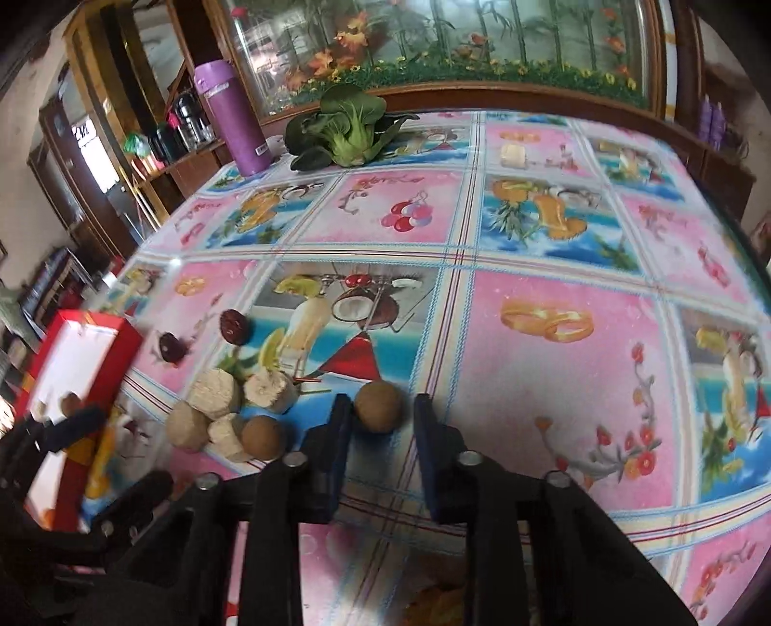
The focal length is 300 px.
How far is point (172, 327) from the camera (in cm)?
20.7
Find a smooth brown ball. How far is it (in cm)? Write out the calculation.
Location: (378, 407)
Edges: (378, 381), (378, 433)
Size in pixels = 433 − 381 = 52 px
True size ≈ 2.2 cm
Depth = focal length × true size / size in pixels = 300 × 2.2 / 52 = 12.7 cm
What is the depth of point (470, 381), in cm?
13.2
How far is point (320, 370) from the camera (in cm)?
15.3
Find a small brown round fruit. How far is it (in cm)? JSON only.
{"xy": [234, 324], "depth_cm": 17.1}
